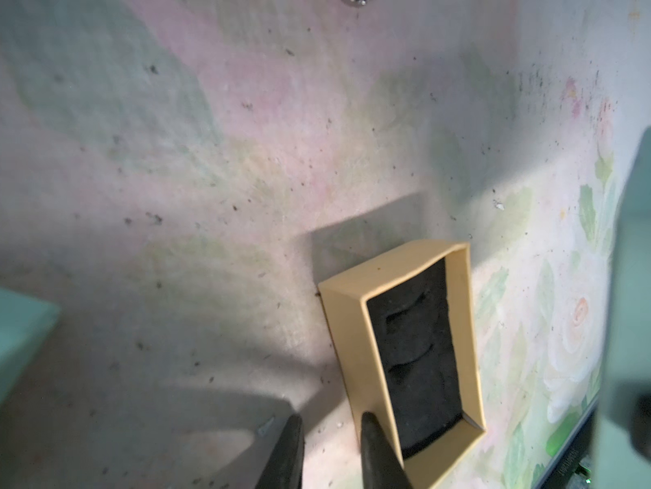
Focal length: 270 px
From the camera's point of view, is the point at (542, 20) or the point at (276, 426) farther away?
The more distant is the point at (542, 20).
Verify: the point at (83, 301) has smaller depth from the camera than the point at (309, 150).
Yes.
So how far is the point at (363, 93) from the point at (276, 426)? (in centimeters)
My estimate is 10.6 cm.
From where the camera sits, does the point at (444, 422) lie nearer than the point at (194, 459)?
No.
